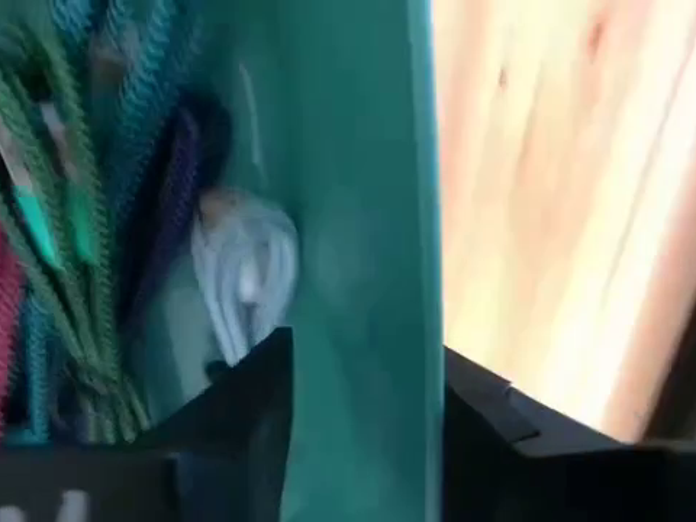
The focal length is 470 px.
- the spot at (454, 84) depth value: 14.6 cm
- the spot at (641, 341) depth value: 18.7 cm
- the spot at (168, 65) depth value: 11.3 cm
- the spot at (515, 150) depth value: 15.5 cm
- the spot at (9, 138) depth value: 10.2 cm
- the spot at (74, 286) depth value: 11.5 cm
